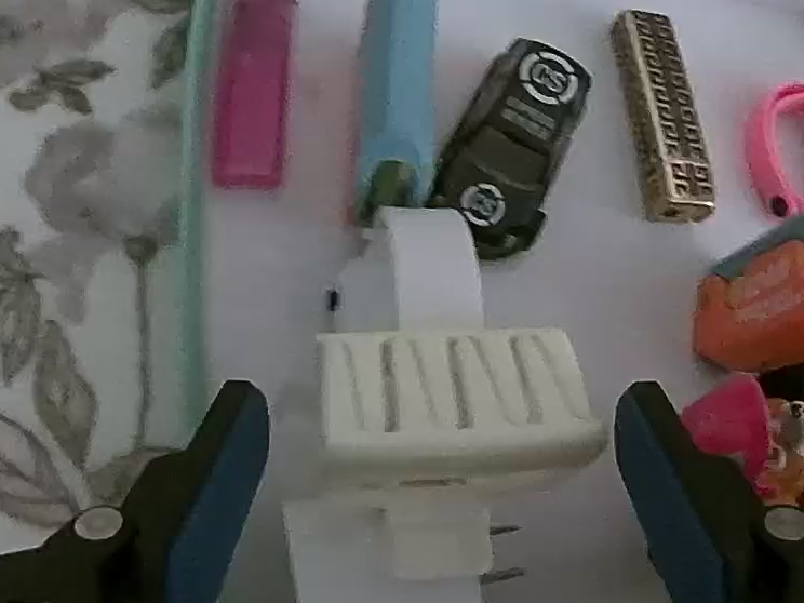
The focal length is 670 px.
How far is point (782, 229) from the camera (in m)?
0.174
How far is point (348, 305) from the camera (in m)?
0.169
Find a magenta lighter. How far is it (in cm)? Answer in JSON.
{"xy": [255, 77], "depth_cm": 19.1}
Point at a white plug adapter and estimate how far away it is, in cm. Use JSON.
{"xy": [380, 583], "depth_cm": 13.3}
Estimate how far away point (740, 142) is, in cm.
24.0
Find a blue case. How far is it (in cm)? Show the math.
Pixel: (399, 85)
Edges: (359, 100), (433, 102)
Span in the image = √((433 - 359)² + (102 - 100)²) = 74 px
Actual span ≈ 1.9 cm
Distance = focal length × actual span / span in the image = 670 × 1.9 / 74 = 17.2 cm
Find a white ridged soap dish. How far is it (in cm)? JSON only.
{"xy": [457, 401], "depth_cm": 11.5}
